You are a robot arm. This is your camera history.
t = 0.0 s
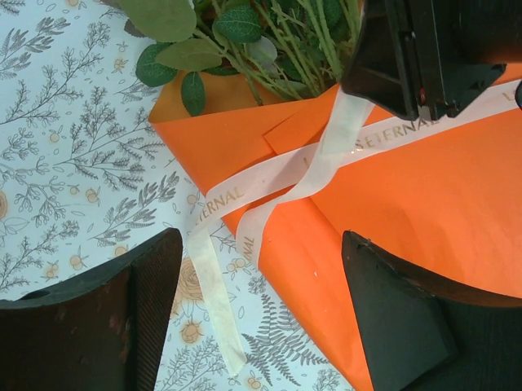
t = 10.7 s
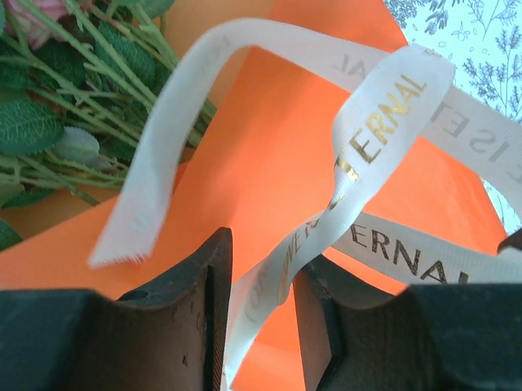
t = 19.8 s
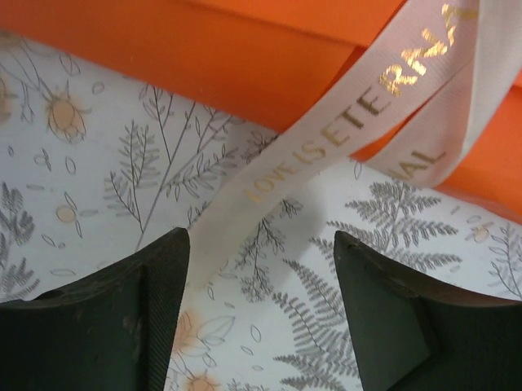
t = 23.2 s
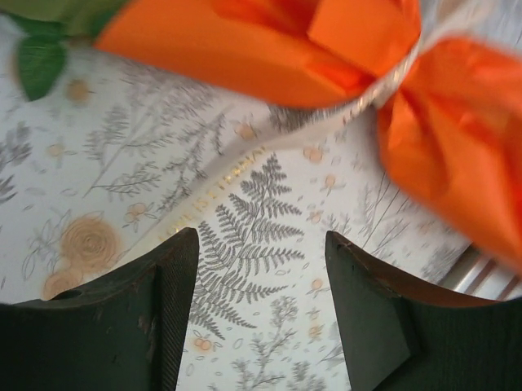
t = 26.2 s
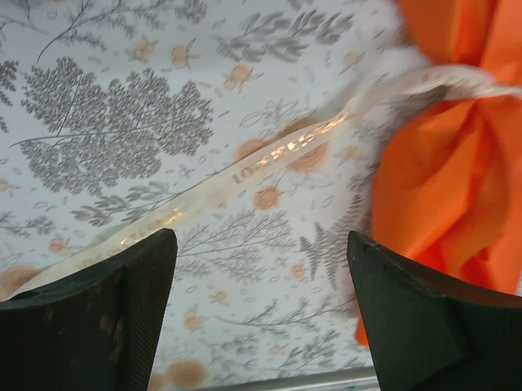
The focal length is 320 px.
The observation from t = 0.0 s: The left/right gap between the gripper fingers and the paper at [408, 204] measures 12.1 cm to the right.
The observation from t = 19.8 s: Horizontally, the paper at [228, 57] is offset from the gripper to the left.
